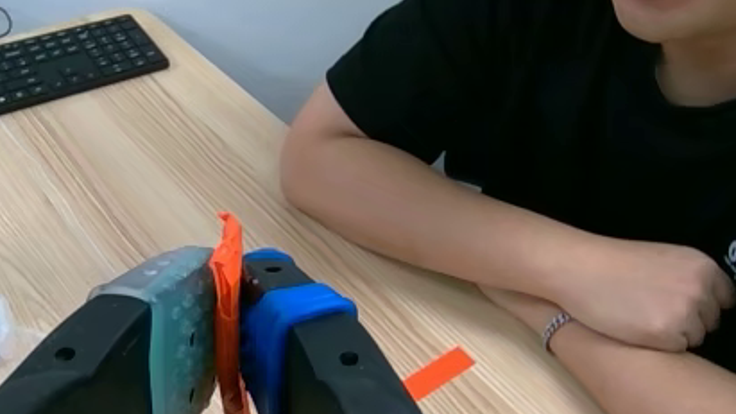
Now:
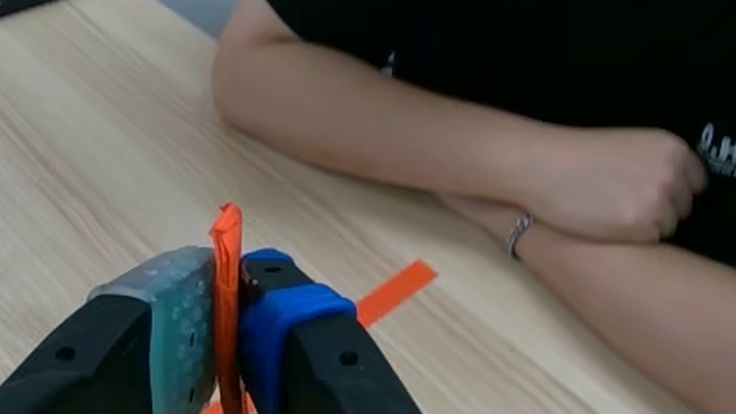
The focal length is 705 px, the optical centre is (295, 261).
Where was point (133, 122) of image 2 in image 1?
[204, 196]
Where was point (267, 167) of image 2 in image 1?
[324, 247]
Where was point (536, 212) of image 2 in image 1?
[571, 311]
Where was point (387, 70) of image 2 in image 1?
[439, 169]
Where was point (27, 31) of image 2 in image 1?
[114, 103]
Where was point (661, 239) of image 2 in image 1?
[688, 349]
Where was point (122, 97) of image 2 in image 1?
[196, 172]
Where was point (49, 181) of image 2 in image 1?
[126, 248]
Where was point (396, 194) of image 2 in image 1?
[441, 281]
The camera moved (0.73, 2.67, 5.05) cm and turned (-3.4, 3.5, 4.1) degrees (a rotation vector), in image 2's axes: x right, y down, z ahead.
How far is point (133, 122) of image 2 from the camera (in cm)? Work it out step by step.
Same point in image 1: (204, 196)
Lens distortion: small
Corrected for the turn = (204, 196) rotated by (3.4, -3.5, -4.1) degrees = (153, 161)
Disparity in y = 161 − 122 = 39 px
Pixels from centre = 161 − 261 = -100 px
Depth = (focal length × move down − pixels from centre × move ahead) / disparity = (705 × 2.67 − (-100) × 5.05) / 39 = (1882.35 − (-505)) / 39 = 2387.35 / 39 = 61.2 cm
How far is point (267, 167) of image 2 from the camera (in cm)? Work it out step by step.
Same point in image 1: (324, 247)
Lens distortion: small
Corrected for the turn = (324, 247) rotated by (3.4, -3.5, -4.1) degrees = (278, 205)
Disparity in y = 205 − 167 = 38 px
Pixels from centre = 205 − 261 = -56 px
Depth = (focal length × move down − pixels from centre × move ahead) / disparity = (705 × 2.67 − (-56) × 5.05) / 38 = (1882.35 − (-282.8)) / 38 = 2165.15 / 38 = 57.0 cm
